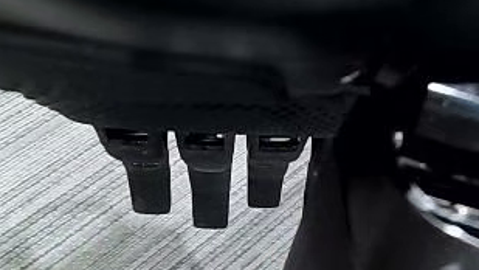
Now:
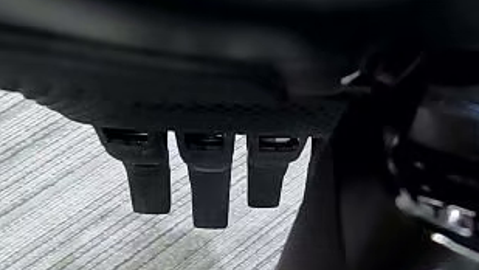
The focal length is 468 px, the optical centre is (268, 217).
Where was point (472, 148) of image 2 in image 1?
on the gripper
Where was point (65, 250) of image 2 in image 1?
out of view
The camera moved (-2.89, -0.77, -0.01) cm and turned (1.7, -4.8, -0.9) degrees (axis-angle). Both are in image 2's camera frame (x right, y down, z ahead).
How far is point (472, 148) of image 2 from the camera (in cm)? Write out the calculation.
Same point in image 1: it moves with the camera, so can't triangulate
Depth ~ 6.7 cm
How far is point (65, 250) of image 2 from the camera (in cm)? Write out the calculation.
Same point in image 1: out of view, so can't triangulate
Depth ~ 56.5 cm
